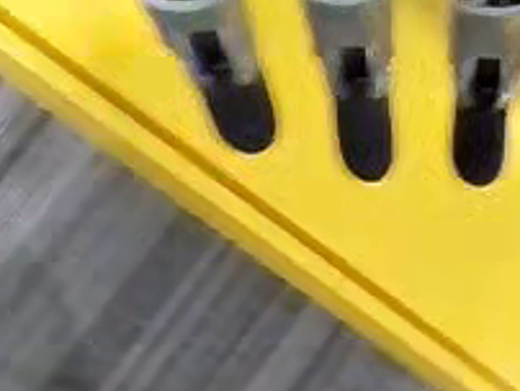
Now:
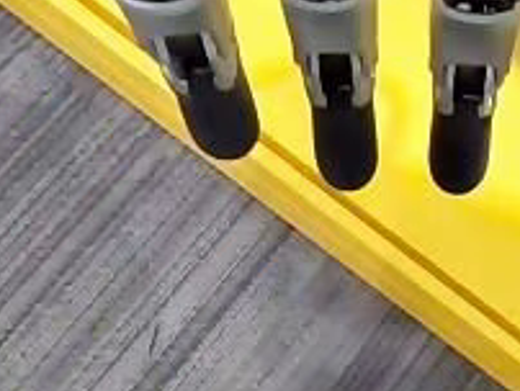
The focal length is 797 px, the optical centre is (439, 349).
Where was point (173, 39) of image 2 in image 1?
on the gripper
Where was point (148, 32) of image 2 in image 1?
on the gripper
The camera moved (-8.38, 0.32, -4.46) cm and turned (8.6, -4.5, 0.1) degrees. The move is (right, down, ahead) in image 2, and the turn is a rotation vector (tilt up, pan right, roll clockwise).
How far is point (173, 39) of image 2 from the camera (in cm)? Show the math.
Same point in image 1: it moves with the camera, so can't triangulate
Depth ≈ 13.1 cm
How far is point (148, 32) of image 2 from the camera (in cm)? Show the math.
Same point in image 1: it moves with the camera, so can't triangulate
Depth ≈ 12.9 cm
